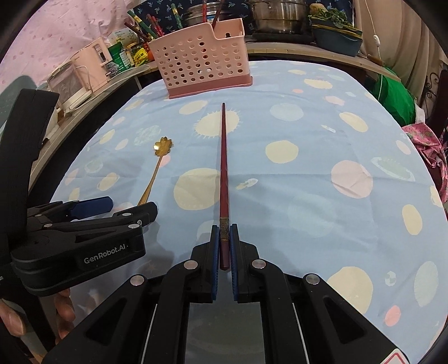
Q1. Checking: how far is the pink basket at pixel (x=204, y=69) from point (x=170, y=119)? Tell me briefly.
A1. 12.5 cm or so.

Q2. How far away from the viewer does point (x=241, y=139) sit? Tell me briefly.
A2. Close to 19.9 cm.

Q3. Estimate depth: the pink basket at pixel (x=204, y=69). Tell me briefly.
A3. It's 27.8 cm away.

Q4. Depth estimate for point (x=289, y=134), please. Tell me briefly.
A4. The depth is 18.8 cm.

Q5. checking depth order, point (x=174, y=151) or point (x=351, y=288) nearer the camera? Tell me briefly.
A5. The closer one is point (x=351, y=288).

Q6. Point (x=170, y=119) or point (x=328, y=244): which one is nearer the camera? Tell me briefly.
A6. The nearer one is point (x=328, y=244).

